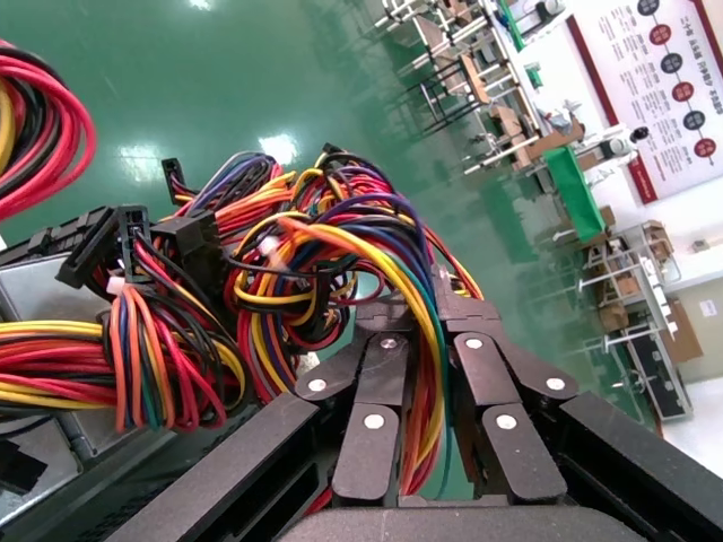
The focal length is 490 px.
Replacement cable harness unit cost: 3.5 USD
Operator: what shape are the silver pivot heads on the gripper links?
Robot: Round, like small discs
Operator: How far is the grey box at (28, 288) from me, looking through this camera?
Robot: Looks like 0.5 ft.
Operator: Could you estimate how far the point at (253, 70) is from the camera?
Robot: 7.2 ft.
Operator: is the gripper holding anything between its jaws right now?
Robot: Yes, it has a bundle of colored wires between its jaws.
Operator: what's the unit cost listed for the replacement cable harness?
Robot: The replacement cable harness is listed at 3.5 USD per unit.
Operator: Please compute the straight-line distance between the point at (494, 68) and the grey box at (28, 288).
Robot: About 14.1 ft, straight-line.
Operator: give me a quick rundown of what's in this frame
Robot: A black gripper is holding a bundle of multicolored wires next to more wire bundles, with a shiny green floor, cluttered workbenches and a wall poster in the background.
